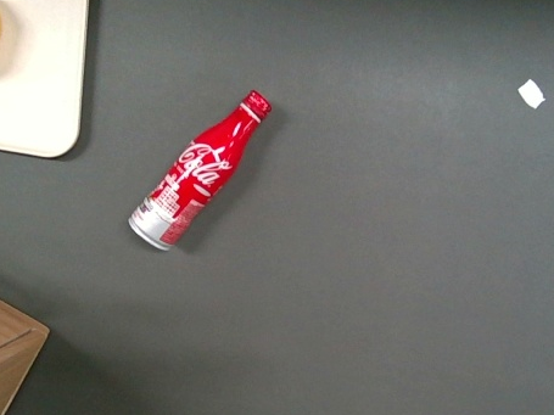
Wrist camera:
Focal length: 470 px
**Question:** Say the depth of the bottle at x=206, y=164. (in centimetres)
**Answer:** Looks like 46.6cm.

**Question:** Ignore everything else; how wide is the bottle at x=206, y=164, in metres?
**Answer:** Just about 0.050m.

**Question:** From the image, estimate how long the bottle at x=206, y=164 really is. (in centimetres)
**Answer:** Probably 18.7cm.

